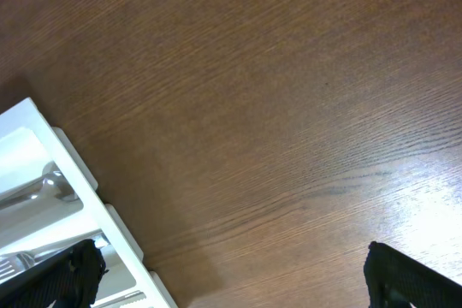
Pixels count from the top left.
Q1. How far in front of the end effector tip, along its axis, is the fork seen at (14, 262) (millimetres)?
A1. 210 millimeters

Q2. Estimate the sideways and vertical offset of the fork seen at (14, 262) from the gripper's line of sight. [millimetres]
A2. 303 millimeters to the left; 225 millimeters down

